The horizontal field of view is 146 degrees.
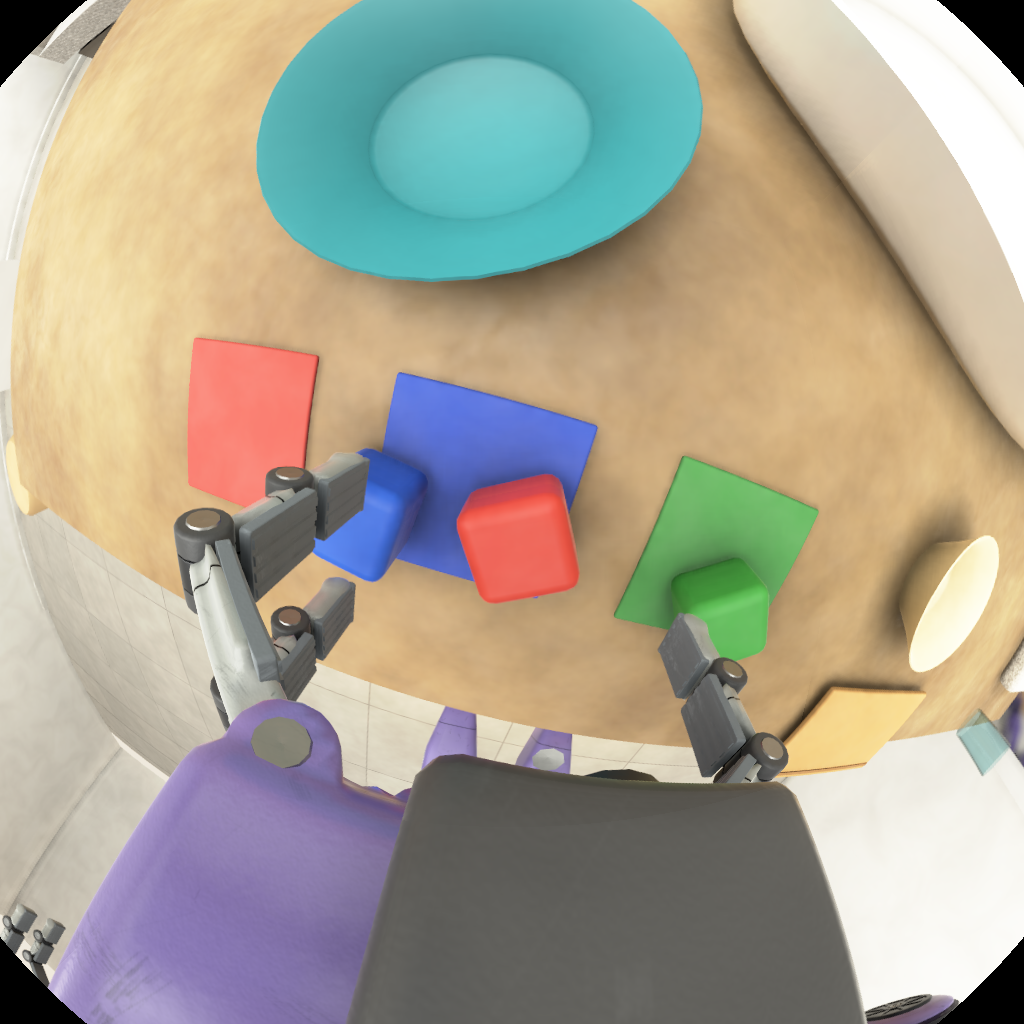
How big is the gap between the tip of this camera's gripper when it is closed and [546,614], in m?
0.104

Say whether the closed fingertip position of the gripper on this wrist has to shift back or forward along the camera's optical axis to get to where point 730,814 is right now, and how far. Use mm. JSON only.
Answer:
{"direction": "back", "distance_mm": 131}

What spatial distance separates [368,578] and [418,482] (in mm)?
55

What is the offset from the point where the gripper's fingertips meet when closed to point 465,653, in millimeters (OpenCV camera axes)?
(-35, 67, 114)

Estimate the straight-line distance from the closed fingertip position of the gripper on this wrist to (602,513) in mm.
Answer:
90

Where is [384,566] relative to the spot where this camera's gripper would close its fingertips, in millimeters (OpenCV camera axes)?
(-65, -5, 37)

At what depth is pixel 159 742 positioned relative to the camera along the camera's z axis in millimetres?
2222

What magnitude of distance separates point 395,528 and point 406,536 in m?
0.037

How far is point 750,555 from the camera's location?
0.722 feet

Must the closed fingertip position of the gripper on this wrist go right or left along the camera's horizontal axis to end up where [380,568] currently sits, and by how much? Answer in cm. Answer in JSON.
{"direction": "left", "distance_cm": 6.6}

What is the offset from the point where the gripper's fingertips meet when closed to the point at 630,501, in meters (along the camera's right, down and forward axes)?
(0.064, -0.037, 0.066)

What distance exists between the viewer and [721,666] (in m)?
0.118

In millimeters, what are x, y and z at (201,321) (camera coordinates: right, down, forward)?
(-208, -128, 190)

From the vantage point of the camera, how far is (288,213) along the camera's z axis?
125mm

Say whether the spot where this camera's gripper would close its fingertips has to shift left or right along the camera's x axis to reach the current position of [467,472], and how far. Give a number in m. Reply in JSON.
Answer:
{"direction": "left", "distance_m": 0.026}

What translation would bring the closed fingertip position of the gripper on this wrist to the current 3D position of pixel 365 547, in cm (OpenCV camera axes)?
(-7.1, -1.5, 2.9)

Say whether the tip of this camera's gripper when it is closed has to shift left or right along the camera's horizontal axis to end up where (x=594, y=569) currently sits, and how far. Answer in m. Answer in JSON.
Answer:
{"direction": "right", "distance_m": 0.047}

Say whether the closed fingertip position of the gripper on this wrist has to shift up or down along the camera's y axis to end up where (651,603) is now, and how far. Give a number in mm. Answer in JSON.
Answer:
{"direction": "down", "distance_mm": 26}

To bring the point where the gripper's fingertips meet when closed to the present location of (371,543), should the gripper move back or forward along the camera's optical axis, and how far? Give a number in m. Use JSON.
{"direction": "forward", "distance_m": 0.028}

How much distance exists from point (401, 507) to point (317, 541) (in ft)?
0.162
